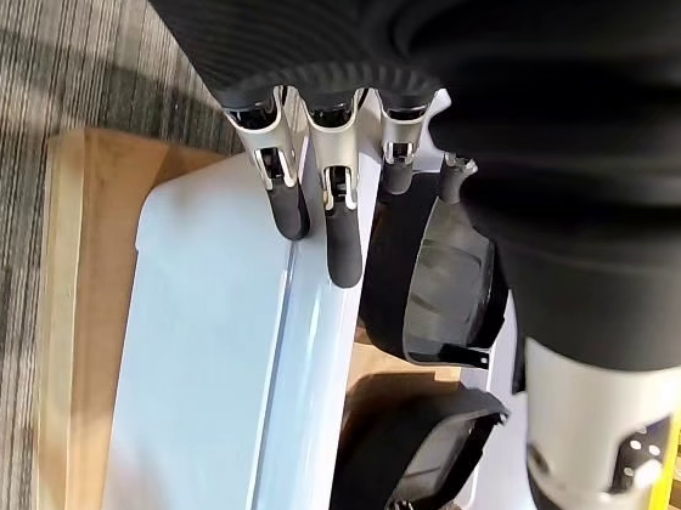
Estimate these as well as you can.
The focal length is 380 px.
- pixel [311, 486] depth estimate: 11.0 centimetres
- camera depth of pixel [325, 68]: 6.9 centimetres
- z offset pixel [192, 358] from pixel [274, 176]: 7.9 centimetres
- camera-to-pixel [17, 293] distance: 39.8 centimetres
